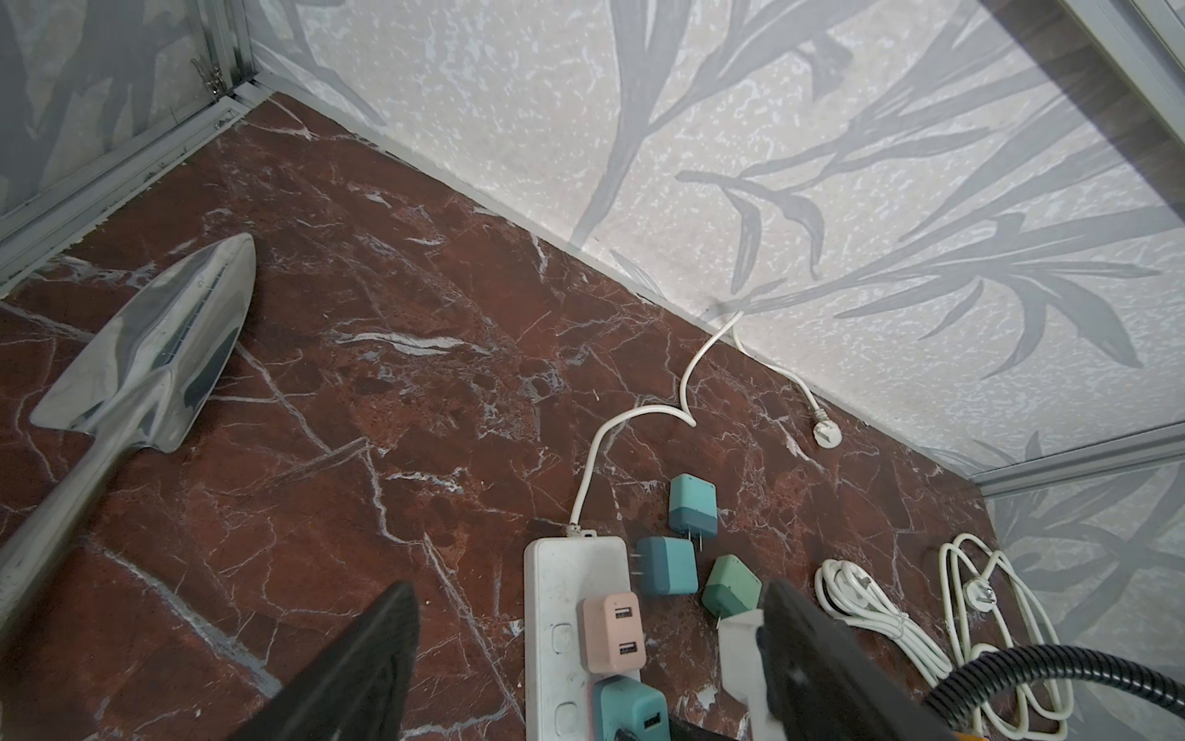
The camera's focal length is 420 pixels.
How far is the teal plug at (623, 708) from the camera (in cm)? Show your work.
Real size ≈ 4.4 cm
Opposite edges: (593, 708), (666, 708)
Apparent size = 666 - 593 = 73 px
Depth = focal length · real size / apparent size = 420 · 4.4 / 73 = 25.3 cm
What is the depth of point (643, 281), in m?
0.550
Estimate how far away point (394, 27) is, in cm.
39.1
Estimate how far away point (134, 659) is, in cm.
21.7
